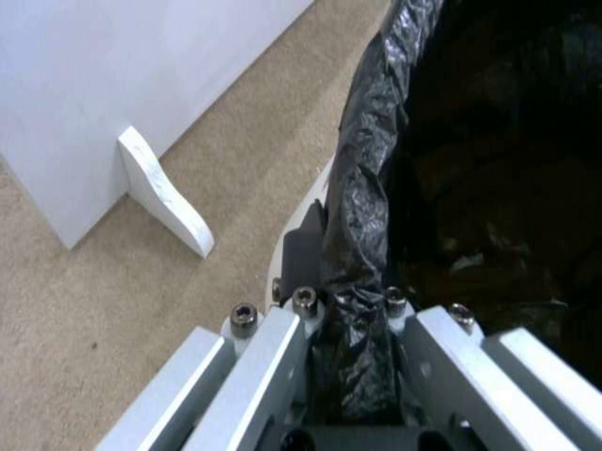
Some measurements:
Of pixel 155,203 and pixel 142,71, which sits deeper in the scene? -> pixel 155,203
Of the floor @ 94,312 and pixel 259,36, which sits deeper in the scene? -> pixel 259,36
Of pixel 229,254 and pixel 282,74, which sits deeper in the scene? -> pixel 282,74
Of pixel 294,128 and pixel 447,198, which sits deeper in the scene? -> pixel 294,128
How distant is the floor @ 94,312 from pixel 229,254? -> ~182 mm
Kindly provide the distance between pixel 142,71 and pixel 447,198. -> ~348 mm
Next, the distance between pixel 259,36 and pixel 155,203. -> ~310 mm
